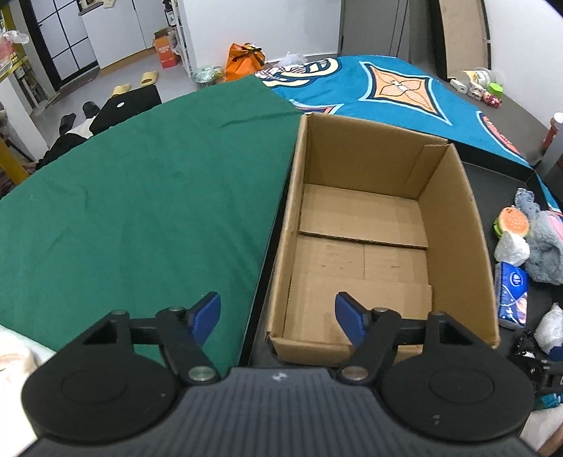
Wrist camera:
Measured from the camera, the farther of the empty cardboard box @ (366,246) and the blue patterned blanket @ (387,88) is the blue patterned blanket.
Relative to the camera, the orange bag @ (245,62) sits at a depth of 105.5 cm.
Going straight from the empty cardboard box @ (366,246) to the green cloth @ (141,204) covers 28.1 cm.
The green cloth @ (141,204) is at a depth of 31.3 cm.
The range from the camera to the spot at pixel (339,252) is 24.5 cm.
